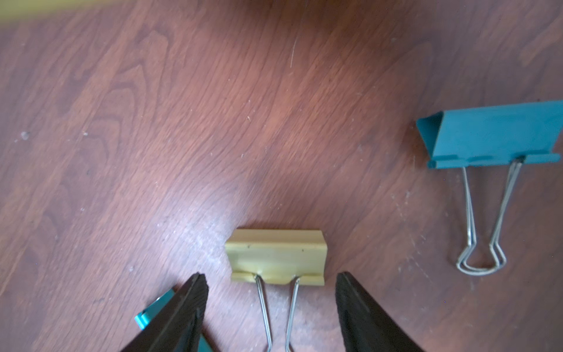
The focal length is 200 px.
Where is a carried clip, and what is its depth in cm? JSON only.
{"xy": [505, 135], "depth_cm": 9.0}
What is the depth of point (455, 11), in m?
0.104
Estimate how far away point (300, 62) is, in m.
0.111
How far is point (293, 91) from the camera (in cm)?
11.2
